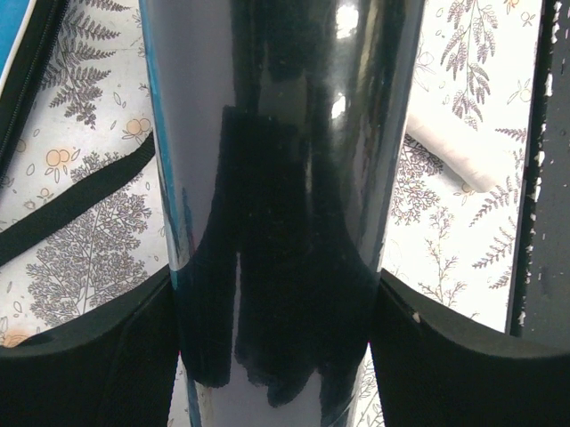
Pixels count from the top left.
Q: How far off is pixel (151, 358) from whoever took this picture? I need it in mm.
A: Around 97 millimeters.
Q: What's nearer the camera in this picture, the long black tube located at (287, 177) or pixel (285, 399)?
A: The long black tube located at (287, 177).
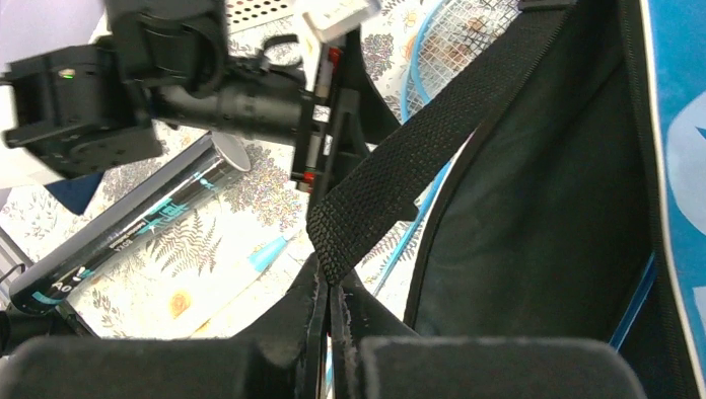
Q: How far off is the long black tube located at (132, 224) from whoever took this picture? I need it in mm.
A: Around 525 millimeters.
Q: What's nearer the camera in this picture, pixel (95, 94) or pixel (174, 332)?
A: Pixel (95, 94).
